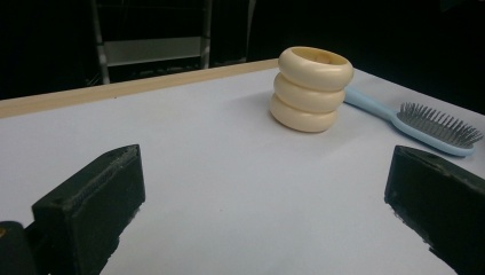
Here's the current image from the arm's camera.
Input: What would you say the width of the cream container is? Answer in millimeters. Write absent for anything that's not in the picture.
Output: 101 millimeters
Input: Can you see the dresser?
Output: No
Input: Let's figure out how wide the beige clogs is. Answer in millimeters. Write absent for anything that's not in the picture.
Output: absent
